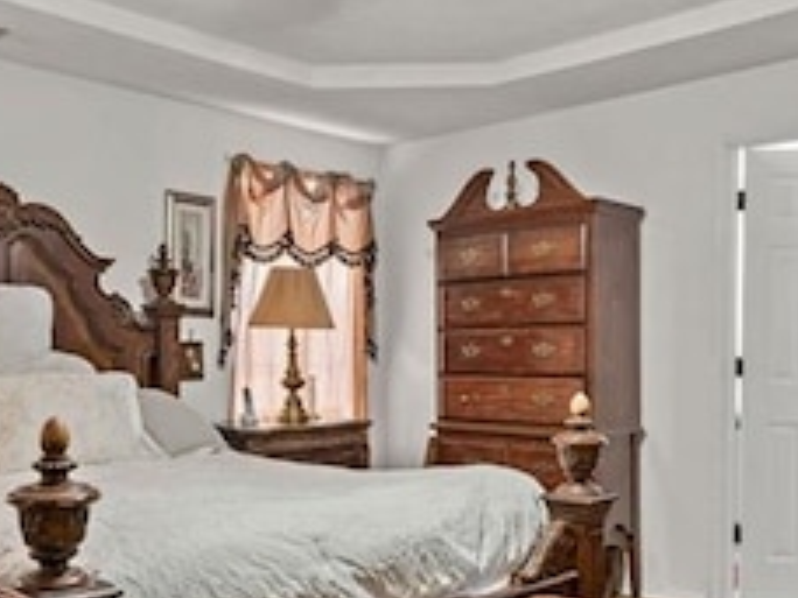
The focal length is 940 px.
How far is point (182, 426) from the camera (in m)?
3.986
